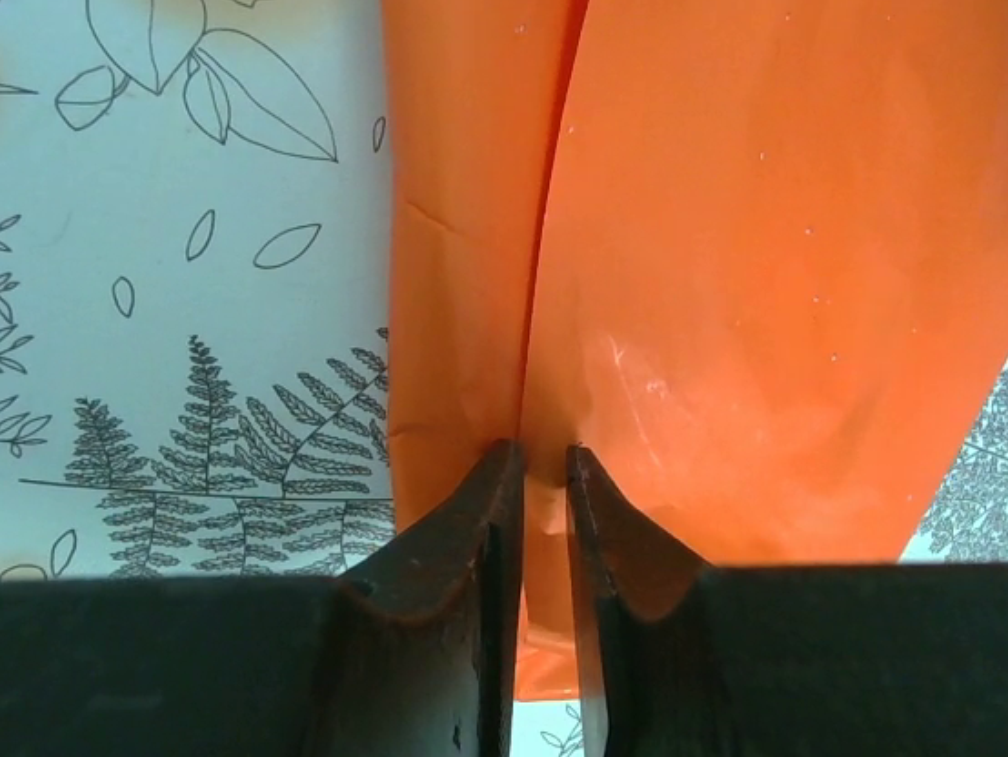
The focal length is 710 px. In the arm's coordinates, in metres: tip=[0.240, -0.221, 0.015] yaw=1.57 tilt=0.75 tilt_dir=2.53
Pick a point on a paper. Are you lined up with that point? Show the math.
Paper: at (779, 255)
Where the gripper would land if lowered vertically: (533, 449)
Gap right in the image ≈ 0.061 m
Gap up in the image ≈ 0.038 m
Image right, in the arm's axes = (cos(yaw), sin(yaw)) = (cos(1.57), sin(1.57)) = (0.001, 1.000)
Image up, in the arm's axes = (-sin(yaw), cos(yaw)) = (-1.000, 0.001)
Move = gap right × image right + gap up × image up = 0.061 × (0.001, 1.000) + 0.038 × (-1.000, 0.001) = (-0.038, 0.061) m
Target = tip + move = (0.240, -0.221) + (-0.038, 0.061) = (0.202, -0.160) m
Distance to move = √((-0.038)² + 0.061²) = 0.072 m
Lined up (within 0.02 m)? 0.072 ≥ 0.02, so no
